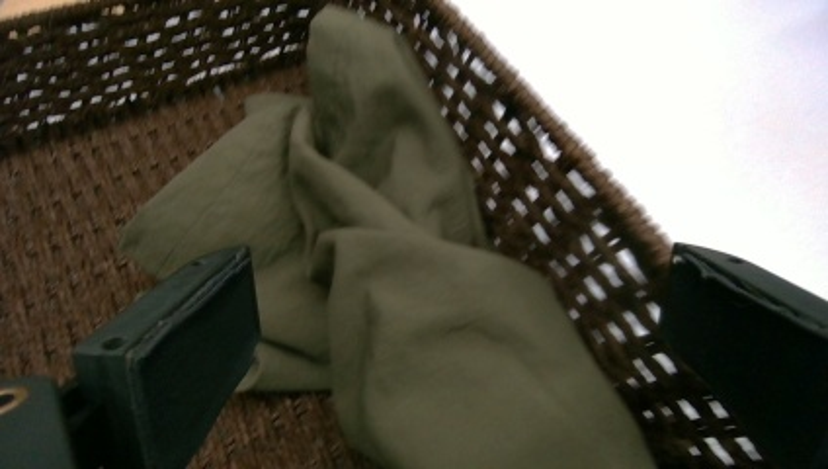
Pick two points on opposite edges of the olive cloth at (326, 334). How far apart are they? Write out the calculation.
True size ≈ 12.1 cm
Edge pixels: (240, 387), (486, 238)
Apparent size = √((486 - 240)² + (387 - 238)²) = 288 px
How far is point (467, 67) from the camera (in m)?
0.15
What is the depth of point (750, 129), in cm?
29.0
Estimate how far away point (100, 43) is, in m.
0.23
